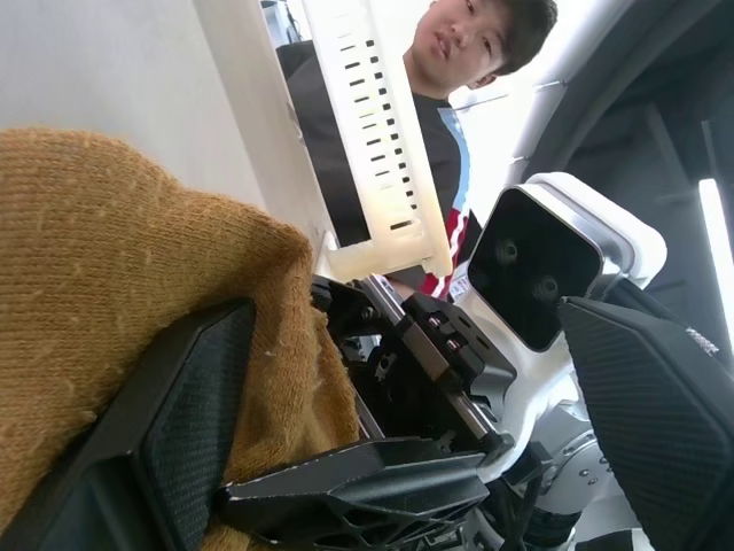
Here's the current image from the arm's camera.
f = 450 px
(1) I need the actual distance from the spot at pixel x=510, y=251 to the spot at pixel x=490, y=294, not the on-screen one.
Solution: 0.015 meters
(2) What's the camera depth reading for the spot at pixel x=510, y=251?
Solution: 0.139 meters
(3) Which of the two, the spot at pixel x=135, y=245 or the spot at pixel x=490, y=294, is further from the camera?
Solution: the spot at pixel x=490, y=294
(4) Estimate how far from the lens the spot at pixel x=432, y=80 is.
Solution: 0.855 meters
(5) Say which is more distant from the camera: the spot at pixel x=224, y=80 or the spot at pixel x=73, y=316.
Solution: the spot at pixel x=224, y=80
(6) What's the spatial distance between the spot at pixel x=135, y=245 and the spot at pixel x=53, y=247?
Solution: 0.012 meters
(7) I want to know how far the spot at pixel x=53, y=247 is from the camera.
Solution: 0.062 meters
